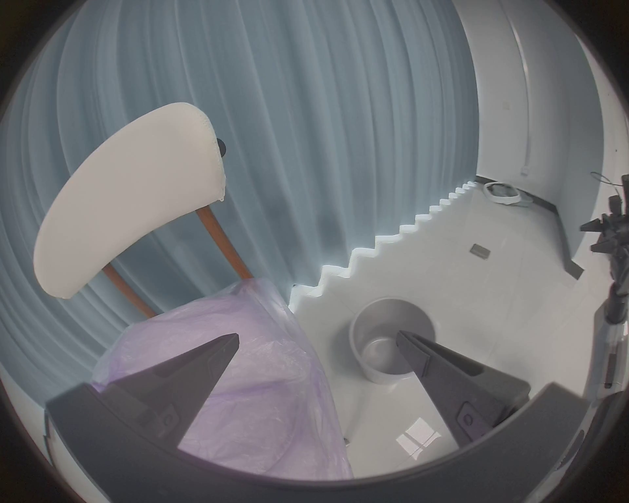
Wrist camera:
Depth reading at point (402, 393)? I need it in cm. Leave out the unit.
40.8
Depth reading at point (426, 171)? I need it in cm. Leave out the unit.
90.7
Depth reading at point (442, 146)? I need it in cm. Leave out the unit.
87.6
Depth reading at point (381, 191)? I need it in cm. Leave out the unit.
81.9
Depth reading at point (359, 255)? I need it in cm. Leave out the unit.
99.3
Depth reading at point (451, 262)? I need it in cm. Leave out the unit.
76.3
